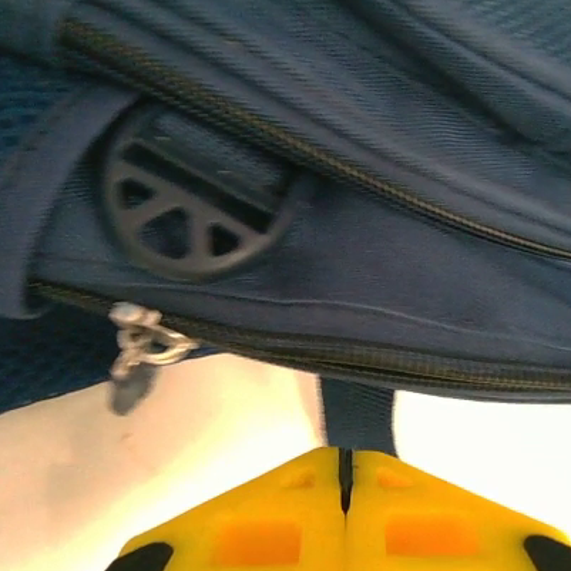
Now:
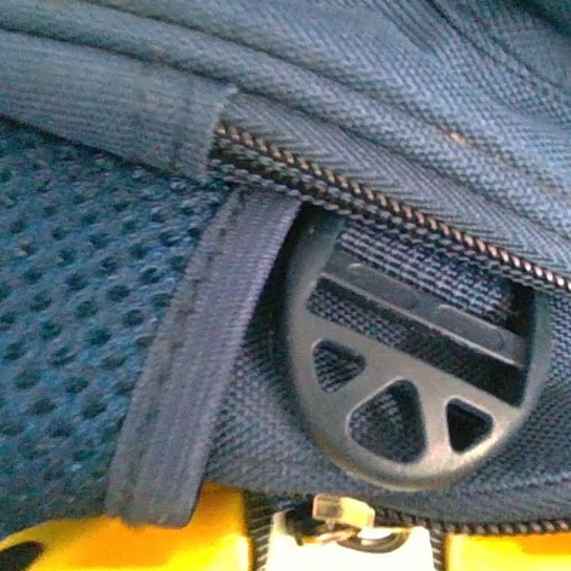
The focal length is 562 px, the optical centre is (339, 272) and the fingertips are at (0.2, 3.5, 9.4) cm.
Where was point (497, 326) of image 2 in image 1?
[260, 188]
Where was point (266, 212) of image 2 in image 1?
[103, 98]
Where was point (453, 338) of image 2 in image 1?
[226, 191]
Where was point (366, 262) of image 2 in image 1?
[174, 139]
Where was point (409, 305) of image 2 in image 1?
[197, 167]
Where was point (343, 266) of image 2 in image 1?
[155, 137]
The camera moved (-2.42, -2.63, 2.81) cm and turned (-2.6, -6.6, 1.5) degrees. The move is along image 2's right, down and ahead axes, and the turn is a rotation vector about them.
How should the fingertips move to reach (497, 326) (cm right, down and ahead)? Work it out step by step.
In image 1: (260, 188)
Lens distortion: small
Without the rotation = (260, 188) rotated by (2.6, 6.6, -1.5) degrees = (322, 164)
Parallax in x = 322 - 497 = -175 px
Pixels from centre = 322 - 339 = -17 px
Depth = (focal length * move right - pixels from centre * move ahead) / parallax = (562 * (-2.42) - (-17) * 2.81) / (-175) = (-1360.04 - (-47.77)) / (-175) = -1312.27 / (-175) = 7.5 cm
Right of the camera = (x - centre x) * depth / focal length = (497 - 339) * 7.5 / 562 = 2.1 cm
Down from the camera = (y - centre y) * depth / focal length = (326 - 272) * 7.5 / 562 = 0.7 cm
From the fingertips = (right, down, depth) - fingertips = (2.1, 0.7, 7.5) - (0.2, 3.5, 9.4) = (1.9, -2.8, -1.9) cm
Between the fingers? no
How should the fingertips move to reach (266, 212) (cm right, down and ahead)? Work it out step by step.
In image 1: (103, 98)
Lens distortion: small
Without the rotation = (103, 98) rotated by (2.6, 6.6, -1.5) degrees = (169, 83)
Parallax in y = 83 - 212 = -129 px
Pixels from centre = 83 - 272 = -189 px
Depth = (focal length * move down - pixels from centre * move ahead) / parallax = (562 * (-2.63) - (-189) * 2.81) / (-129) = (-1478.06 - (-531.09)) / (-129) = -946.97 / (-129) = 7.3 cm
Right of the camera = (x - centre x) * depth / focal length = (266 - 339) * 7.3 / 562 = -0.9 cm
Down from the camera = (y - centre y) * depth / focal length = (212 - 272) * 7.3 / 562 = -0.8 cm
From the fingertips = (right, down, depth) - fingertips = (-0.9, -0.8, 7.3) - (0.2, 3.5, 9.4) = (-1.1, -4.3, -2.1) cm
Between the fingers? no
